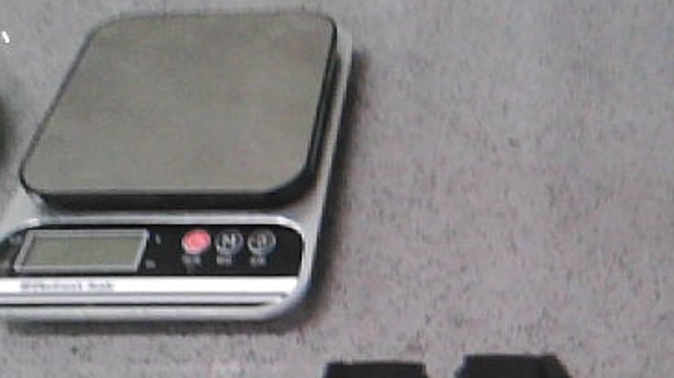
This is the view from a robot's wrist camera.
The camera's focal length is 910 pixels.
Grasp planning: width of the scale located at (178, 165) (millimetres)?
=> 143 millimetres
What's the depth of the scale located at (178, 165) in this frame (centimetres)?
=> 42.0 centimetres
